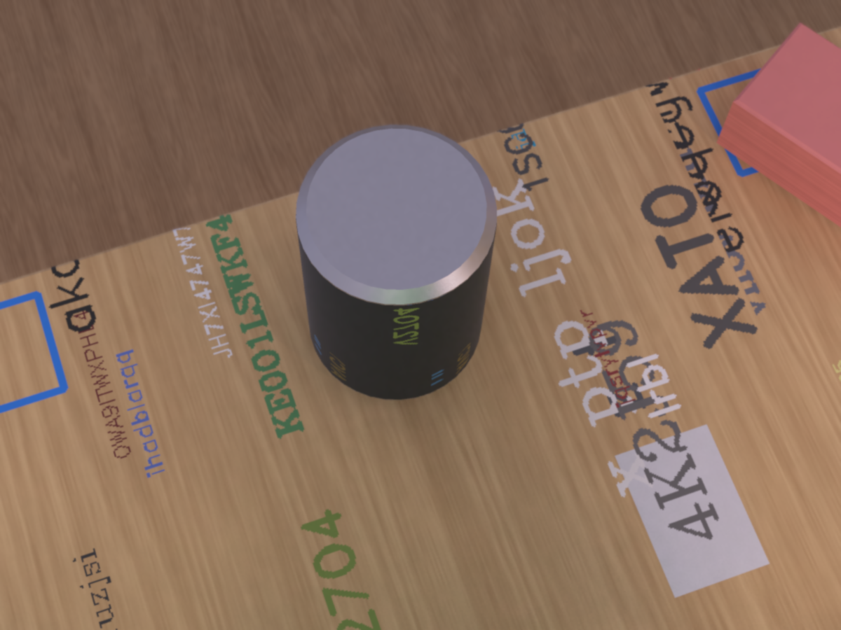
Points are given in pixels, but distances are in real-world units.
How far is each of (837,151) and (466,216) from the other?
19.0 centimetres

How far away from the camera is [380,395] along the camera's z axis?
0.639m

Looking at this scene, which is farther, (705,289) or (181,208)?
(181,208)

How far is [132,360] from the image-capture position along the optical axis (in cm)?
65.2

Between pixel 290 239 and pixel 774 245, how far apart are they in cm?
21.4

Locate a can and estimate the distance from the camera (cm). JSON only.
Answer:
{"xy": [395, 259], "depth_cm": 55.2}

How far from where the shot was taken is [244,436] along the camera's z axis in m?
0.640

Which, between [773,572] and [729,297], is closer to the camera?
[773,572]

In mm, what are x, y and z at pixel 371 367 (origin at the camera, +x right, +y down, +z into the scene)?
(-19, 21, 611)

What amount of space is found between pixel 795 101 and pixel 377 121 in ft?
3.300

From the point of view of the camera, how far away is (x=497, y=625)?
0.611 m

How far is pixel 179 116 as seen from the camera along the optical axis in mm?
1638

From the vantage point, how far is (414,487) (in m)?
0.633

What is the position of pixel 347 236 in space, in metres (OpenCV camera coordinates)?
(-0.026, -0.029, 0.555)

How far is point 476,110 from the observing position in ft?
5.406

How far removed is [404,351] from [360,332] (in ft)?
0.071

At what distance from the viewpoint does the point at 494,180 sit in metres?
0.689
